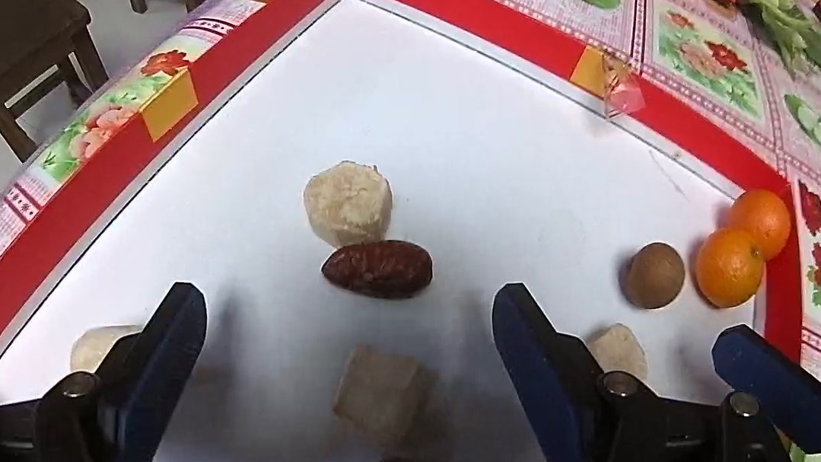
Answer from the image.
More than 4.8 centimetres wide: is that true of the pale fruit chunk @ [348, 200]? No
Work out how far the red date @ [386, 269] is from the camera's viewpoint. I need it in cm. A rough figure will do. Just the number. 13
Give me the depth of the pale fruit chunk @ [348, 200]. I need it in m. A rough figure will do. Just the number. 0.13
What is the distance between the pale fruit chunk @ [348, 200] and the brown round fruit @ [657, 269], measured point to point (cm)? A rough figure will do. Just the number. 10
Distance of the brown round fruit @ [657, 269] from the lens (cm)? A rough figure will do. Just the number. 12
